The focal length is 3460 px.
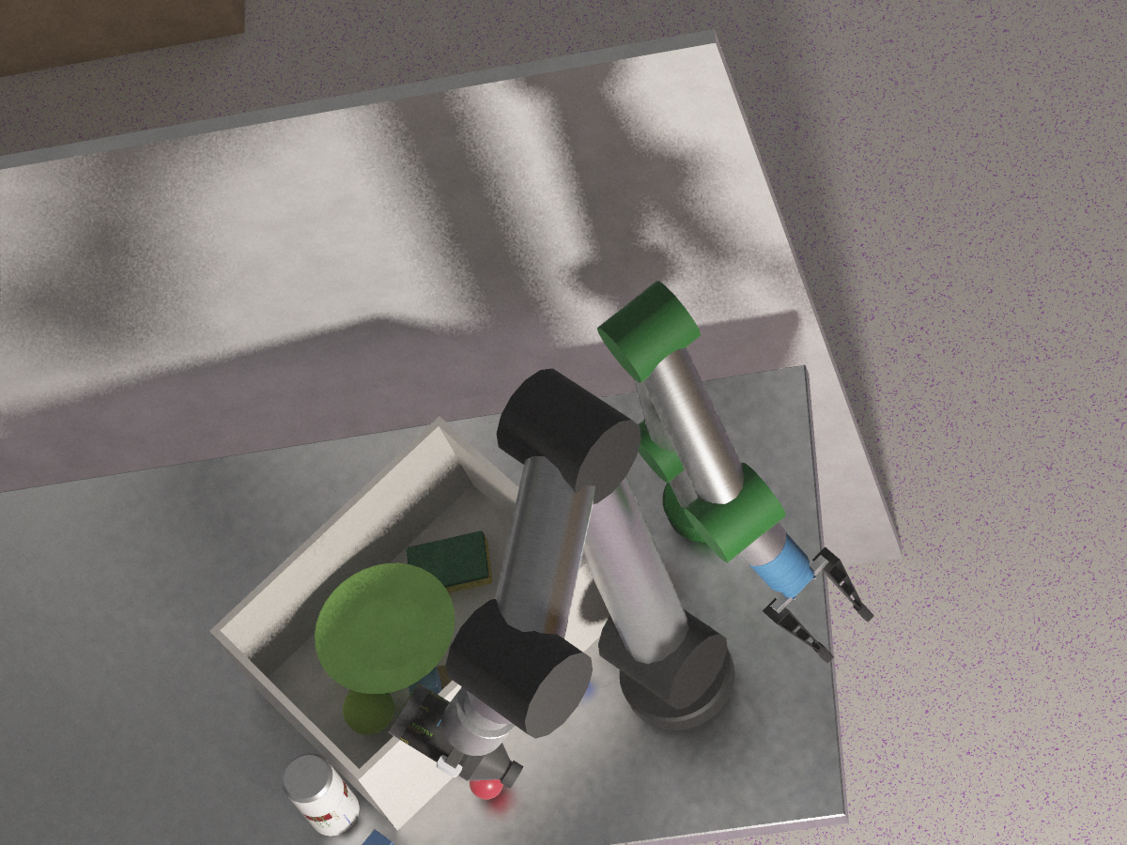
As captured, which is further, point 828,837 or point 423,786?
point 828,837

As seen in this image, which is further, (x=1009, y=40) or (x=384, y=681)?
(x=1009, y=40)

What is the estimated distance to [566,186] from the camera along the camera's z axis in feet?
14.184

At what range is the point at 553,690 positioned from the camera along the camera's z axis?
3717 millimetres

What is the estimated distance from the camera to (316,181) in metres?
4.289

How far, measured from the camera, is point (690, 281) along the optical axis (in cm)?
453.6

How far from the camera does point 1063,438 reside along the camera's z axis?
17.396ft

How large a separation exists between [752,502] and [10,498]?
123.6cm

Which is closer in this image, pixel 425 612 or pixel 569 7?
pixel 425 612

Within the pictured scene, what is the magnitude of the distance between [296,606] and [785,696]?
0.641m

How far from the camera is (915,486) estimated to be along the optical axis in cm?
532.5

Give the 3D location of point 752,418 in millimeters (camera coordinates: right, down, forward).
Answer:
(246, -5, 4504)

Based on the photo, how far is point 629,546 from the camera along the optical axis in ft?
13.024

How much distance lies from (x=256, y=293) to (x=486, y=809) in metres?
0.742

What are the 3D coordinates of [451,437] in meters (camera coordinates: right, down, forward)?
(-0.143, 0.020, 4.405)

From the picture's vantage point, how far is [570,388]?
12.459 feet

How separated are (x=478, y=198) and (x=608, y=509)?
0.610 metres
